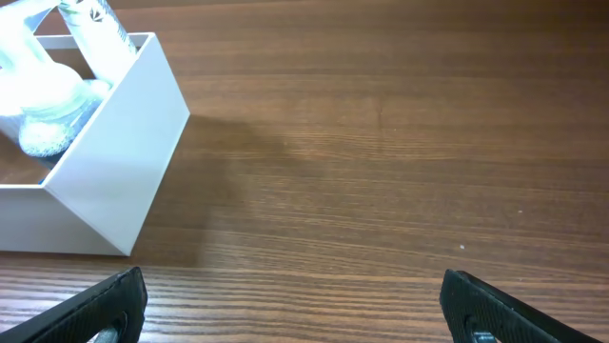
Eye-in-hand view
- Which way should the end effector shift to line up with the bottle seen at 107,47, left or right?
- For the bottle seen at 107,47, it's left.
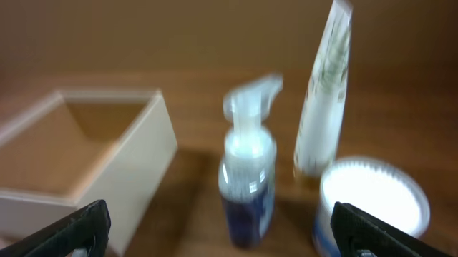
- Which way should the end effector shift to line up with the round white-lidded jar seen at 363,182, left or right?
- For the round white-lidded jar seen at 363,182, it's right.
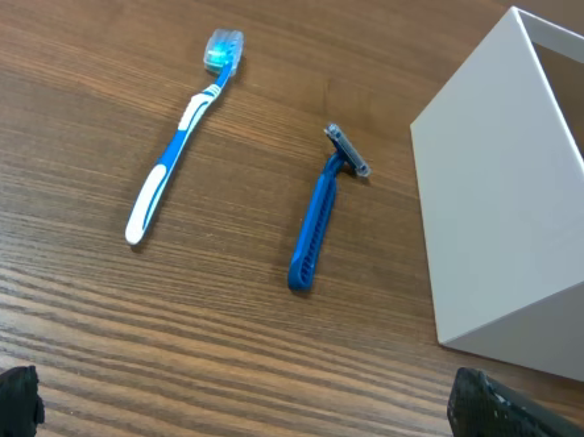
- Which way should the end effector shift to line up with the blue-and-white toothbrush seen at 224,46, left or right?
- For the blue-and-white toothbrush seen at 224,46, it's left.
